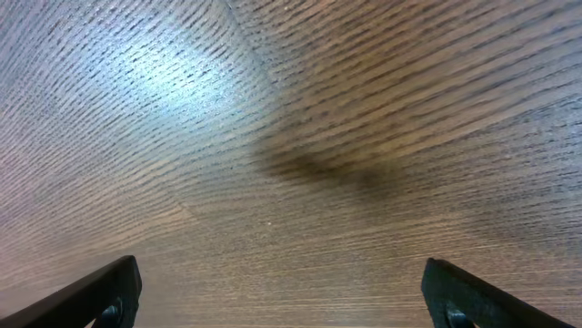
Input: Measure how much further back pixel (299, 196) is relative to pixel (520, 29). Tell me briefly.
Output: Close to 0.050 meters.
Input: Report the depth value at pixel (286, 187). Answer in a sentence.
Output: It's 0.121 meters away.
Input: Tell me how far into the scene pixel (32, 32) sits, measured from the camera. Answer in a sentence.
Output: Its depth is about 0.115 meters.
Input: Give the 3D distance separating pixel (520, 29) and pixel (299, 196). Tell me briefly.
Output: 0.086 meters
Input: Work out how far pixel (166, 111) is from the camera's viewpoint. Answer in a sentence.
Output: Its depth is about 0.117 meters.
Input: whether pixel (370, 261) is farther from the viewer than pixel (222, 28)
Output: yep
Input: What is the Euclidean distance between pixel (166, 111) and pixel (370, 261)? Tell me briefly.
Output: approx 0.107 meters
